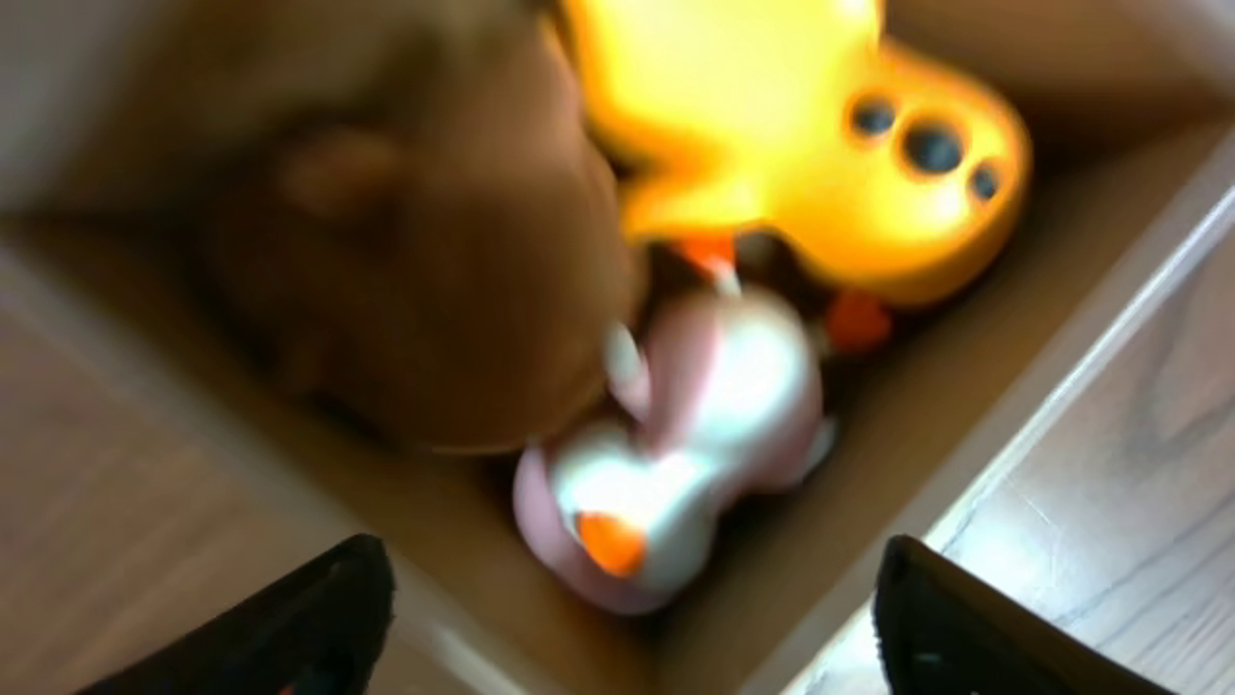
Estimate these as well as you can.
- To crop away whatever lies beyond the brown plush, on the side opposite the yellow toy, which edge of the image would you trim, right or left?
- left
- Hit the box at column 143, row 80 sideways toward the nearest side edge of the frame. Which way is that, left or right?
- left
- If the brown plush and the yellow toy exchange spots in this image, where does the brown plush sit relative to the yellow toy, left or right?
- right
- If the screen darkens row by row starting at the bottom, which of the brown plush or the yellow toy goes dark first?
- the brown plush
